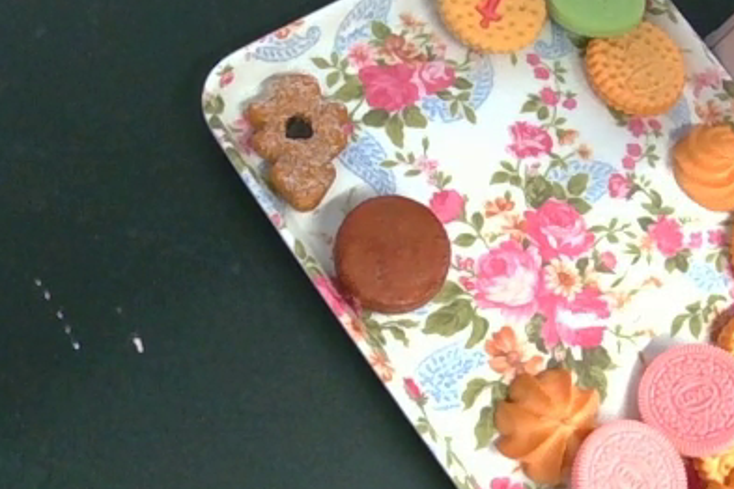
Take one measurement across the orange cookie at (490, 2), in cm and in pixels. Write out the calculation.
Physical size ≈ 4.8 cm
Opposite edges: (437, 2), (544, 2)
Size in pixels = 544 - 437 = 107 px
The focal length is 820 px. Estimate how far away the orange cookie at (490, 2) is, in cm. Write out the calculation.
Distance = focal length * physical size / size in pixels = 820 * 4.8 / 107 = 36.8 cm
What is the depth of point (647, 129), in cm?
36.8
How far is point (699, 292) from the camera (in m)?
0.35
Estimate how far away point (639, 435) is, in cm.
30.1
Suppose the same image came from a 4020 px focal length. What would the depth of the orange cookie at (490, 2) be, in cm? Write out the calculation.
Distance = focal length * physical size / size in pixels = 4020 * 4.8 / 107 = 180.3 cm
